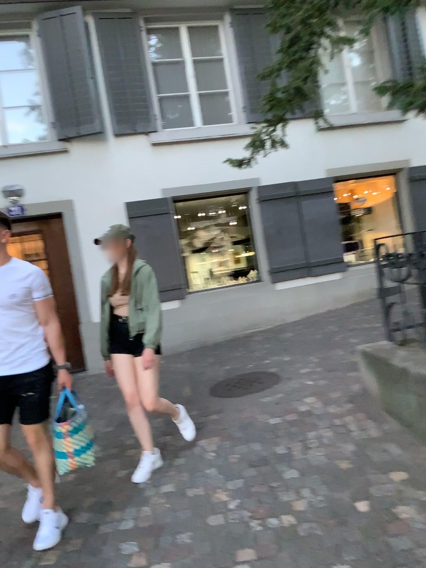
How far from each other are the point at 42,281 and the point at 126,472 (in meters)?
1.43

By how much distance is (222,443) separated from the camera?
3330 mm

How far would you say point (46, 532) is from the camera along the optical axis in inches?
98.1

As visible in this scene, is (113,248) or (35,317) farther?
(113,248)

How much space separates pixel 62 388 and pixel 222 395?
2089 mm

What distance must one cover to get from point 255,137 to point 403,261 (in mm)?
1522

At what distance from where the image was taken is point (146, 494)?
2.82 m

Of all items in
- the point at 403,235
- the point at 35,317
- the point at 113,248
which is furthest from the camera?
the point at 403,235

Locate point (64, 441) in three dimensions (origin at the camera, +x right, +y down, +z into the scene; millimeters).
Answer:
(-791, 877, 2531)

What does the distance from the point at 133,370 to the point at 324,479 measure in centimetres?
133

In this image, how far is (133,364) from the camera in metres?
3.07

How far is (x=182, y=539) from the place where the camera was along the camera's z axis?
7.65 ft

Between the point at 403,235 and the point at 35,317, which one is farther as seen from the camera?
the point at 403,235

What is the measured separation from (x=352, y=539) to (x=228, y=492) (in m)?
0.77

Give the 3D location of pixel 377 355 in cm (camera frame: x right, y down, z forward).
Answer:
(122, 57, 350)

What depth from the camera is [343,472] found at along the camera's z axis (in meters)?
2.69

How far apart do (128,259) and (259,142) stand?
1.16 metres

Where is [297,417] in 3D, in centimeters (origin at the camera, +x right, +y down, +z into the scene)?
(64, 104, 354)

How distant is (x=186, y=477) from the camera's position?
2941 millimetres

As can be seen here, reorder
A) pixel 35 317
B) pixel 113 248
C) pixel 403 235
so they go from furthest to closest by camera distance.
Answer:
pixel 403 235, pixel 113 248, pixel 35 317

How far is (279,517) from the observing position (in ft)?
7.84

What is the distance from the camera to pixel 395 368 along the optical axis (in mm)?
3221
